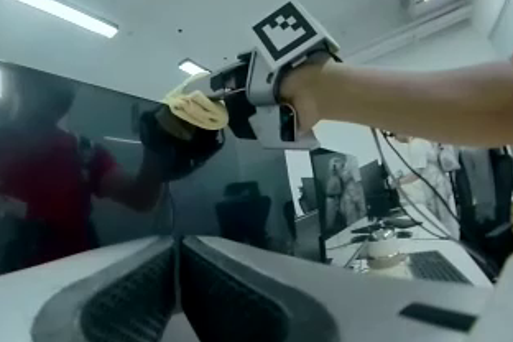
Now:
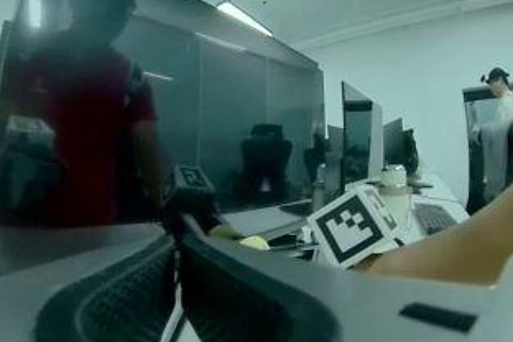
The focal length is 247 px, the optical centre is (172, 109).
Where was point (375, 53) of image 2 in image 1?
hidden
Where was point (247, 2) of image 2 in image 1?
[208, 59]
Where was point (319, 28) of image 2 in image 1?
hidden
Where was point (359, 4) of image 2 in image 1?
hidden
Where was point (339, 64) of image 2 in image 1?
hidden
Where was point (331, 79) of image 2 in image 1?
hidden
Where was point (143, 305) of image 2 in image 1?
on the gripper
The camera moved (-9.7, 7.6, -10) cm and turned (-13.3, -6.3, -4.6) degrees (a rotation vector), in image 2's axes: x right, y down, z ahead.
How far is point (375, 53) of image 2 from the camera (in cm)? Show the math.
Match in image 1: hidden, so can't triangulate
Depth by eye ≈ 317.8 cm
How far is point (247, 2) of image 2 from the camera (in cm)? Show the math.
Match in image 1: (208, 59)
Lens distortion: too large to triangulate
Depth by eye ≈ 373.2 cm
